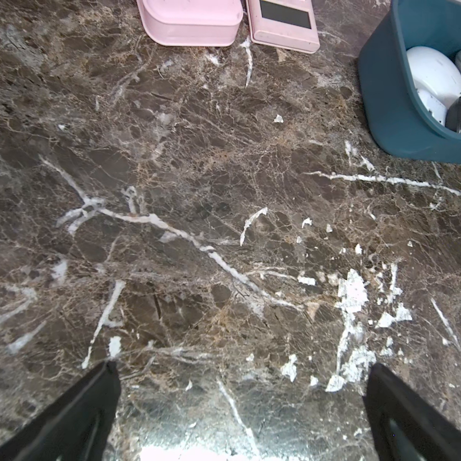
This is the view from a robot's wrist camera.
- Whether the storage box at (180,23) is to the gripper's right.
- no
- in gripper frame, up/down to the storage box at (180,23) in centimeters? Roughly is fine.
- 14cm up
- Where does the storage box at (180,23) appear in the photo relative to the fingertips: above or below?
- above
